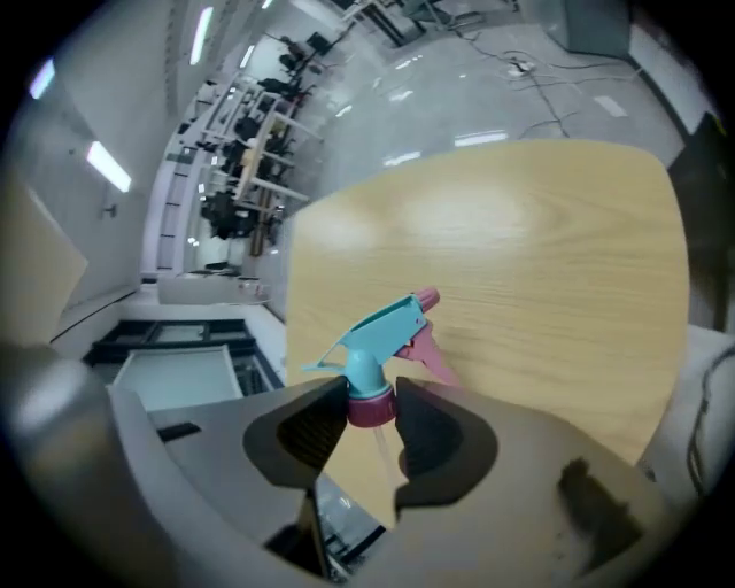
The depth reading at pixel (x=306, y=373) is 344mm.
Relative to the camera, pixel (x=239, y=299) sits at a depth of 2561mm.
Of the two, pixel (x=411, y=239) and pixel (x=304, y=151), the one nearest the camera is pixel (x=411, y=239).
